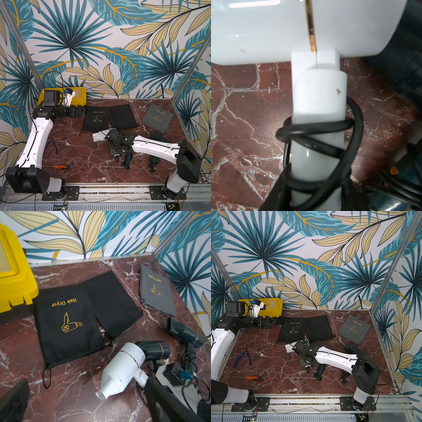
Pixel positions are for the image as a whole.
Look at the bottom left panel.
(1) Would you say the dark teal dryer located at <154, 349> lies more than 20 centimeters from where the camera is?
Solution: Yes
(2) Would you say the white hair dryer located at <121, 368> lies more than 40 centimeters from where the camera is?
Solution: No
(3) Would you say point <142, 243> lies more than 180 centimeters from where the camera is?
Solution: No
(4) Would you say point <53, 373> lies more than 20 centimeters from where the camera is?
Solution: Yes
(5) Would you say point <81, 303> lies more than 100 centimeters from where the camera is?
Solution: No
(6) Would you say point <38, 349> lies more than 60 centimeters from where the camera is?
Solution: No
